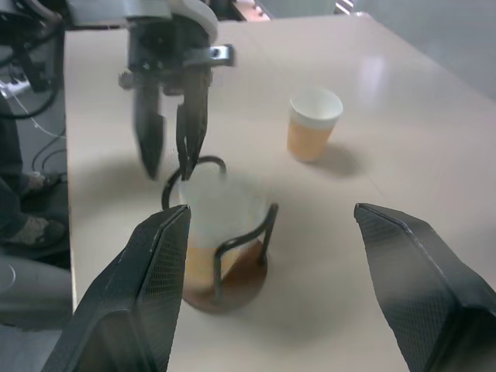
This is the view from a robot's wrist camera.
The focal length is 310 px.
How wide is the paper cup located at <315, 112> where the fingers would close on it (cm)? Answer: about 6.0 cm
Measure the paper cup located at <315, 112> for me, longest side. Give it in cm. Answer: about 9.9 cm
